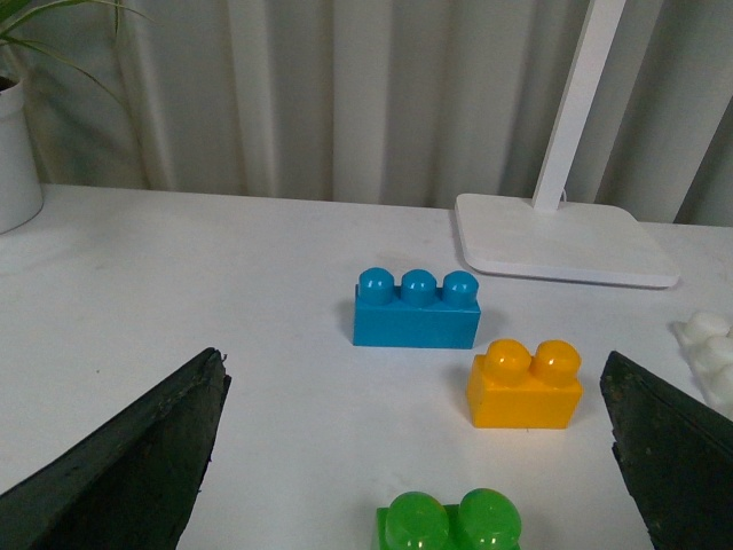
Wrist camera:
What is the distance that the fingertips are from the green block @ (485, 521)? Approx. 13.3 cm
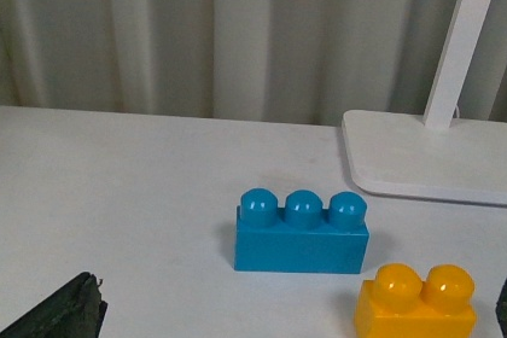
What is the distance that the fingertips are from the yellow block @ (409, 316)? Approx. 20.6 cm
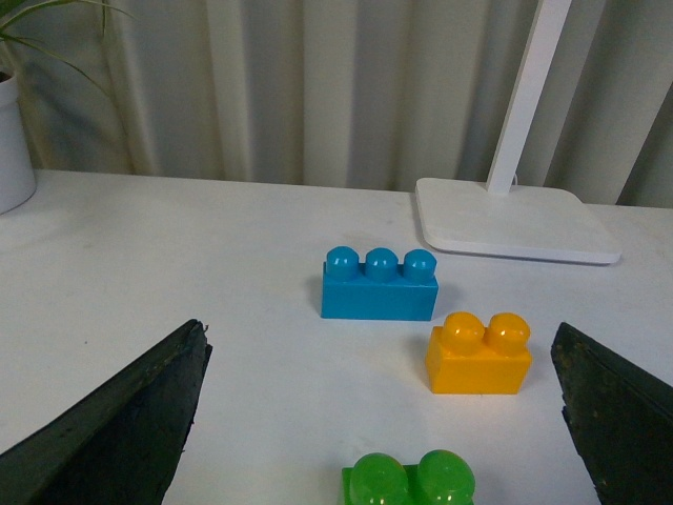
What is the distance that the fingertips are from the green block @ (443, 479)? Approx. 13.1 cm
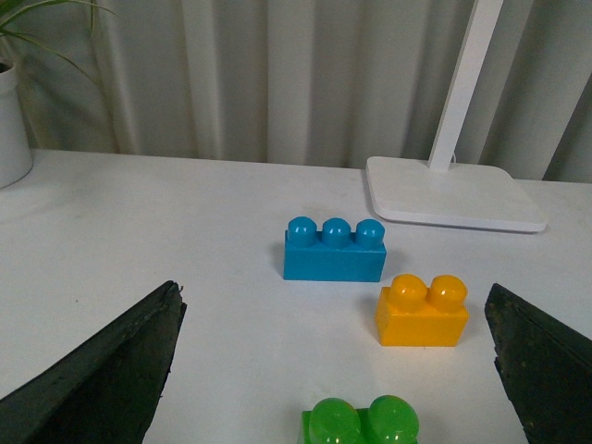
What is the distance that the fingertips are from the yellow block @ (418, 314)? Approx. 20.6 cm
